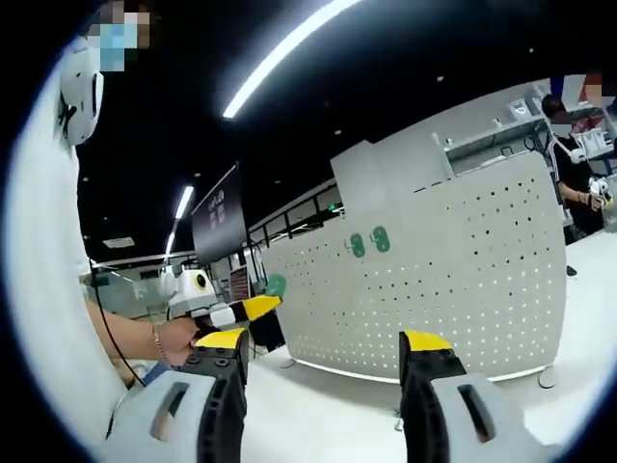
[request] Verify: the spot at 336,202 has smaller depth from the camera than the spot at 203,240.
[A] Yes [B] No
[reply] B
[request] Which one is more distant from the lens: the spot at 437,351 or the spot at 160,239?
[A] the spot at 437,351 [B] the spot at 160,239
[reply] B
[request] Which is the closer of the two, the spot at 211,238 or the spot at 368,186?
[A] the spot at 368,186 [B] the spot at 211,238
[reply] B
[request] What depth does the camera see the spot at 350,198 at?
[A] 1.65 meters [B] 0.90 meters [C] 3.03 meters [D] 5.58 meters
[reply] C
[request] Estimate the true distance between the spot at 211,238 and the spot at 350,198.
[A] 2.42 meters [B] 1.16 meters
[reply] A
